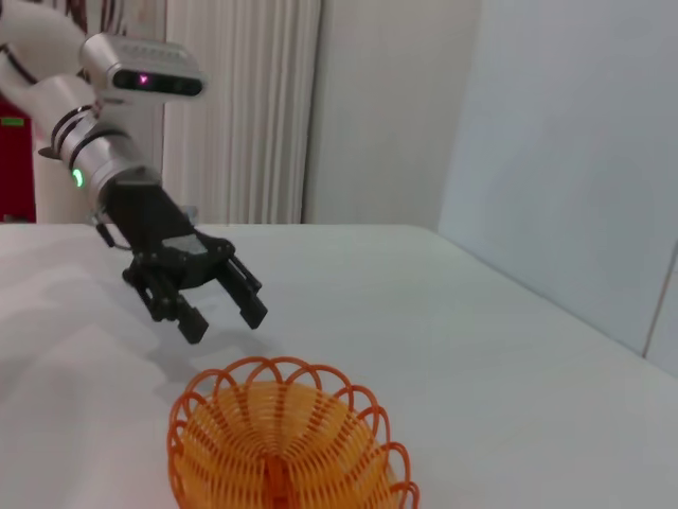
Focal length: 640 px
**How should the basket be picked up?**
Grip its side gently, without crushing it

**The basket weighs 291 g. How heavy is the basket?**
291 g

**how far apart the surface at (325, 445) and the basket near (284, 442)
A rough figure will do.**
about 1 in

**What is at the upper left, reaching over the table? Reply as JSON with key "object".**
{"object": "robot arm"}

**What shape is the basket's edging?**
A row of rounded loops

